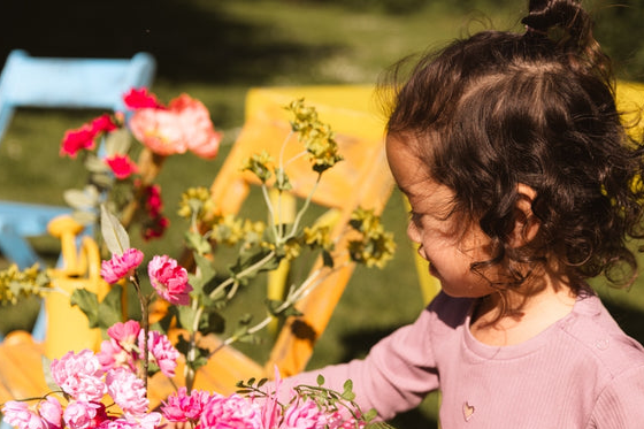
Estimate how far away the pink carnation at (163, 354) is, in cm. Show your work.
Endpoints: (149, 332), (175, 372)
Real span ≈ 3.4 cm
Span in pixels = √((175 - 149)² + (372 - 332)²) = 48 px
Focal length ≈ 2190 px
Distance = focal length × real span / span in pixels = 2190 × 3.4 / 48 = 155.1 cm
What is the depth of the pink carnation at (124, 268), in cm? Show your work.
Endpoints: (100, 274), (143, 256)
Real span ≈ 3.3 cm
Span in pixels = √((143 - 100)² + (274 - 256)²) = 47 px
Distance = focal length × real span / span in pixels = 2190 × 3.3 / 47 = 153.8 cm
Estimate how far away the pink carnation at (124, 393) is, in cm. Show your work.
Endpoints: (125, 367), (125, 413)
Real span ≈ 3.1 cm
Span in pixels = 413 - 367 = 46 px
Distance = focal length × real span / span in pixels = 2190 × 3.1 / 46 = 147.6 cm
